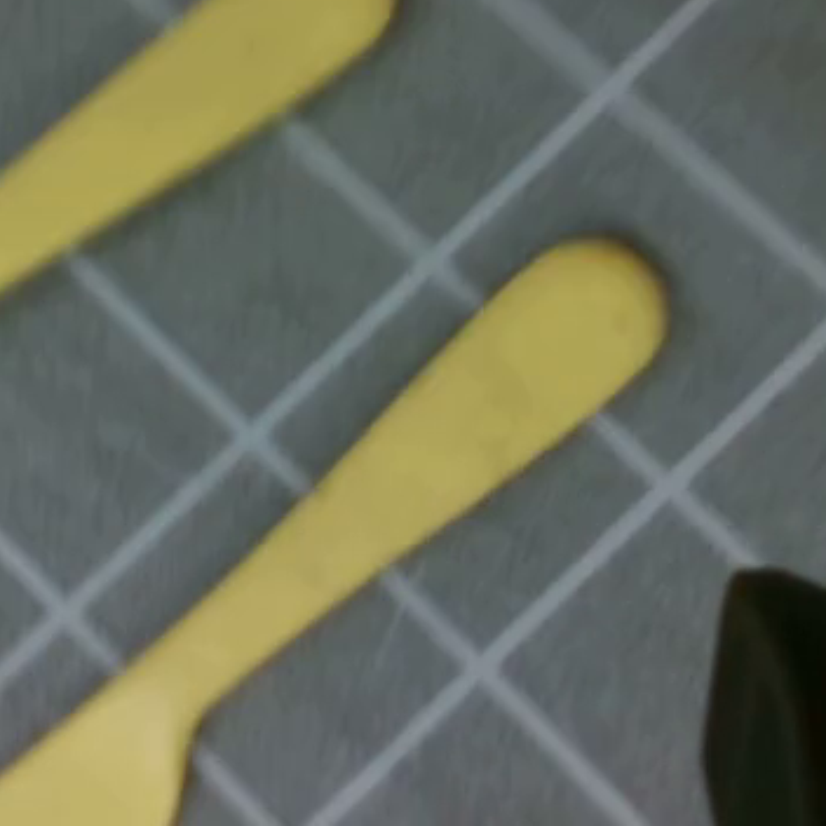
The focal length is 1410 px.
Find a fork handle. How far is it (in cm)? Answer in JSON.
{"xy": [308, 3], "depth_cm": 20.8}
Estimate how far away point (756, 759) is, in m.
0.102
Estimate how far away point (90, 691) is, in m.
0.207
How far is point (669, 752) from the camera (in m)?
0.203
